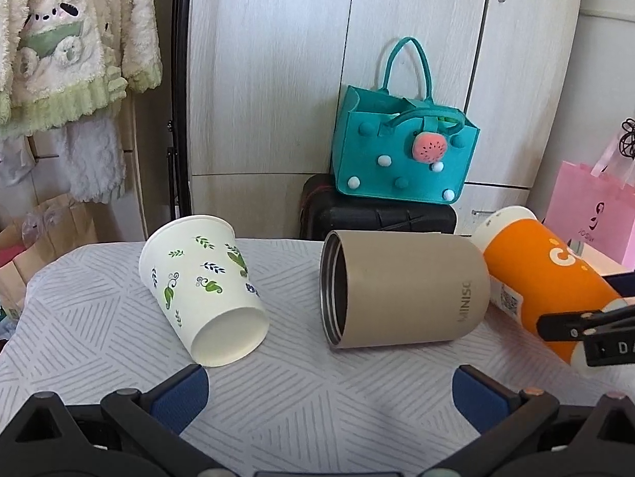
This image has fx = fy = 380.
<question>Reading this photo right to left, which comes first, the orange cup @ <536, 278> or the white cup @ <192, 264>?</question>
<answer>The orange cup.</answer>
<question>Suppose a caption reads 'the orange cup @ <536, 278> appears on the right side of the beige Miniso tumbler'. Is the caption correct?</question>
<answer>Yes.</answer>
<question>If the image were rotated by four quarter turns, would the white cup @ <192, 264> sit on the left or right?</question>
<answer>Left.</answer>
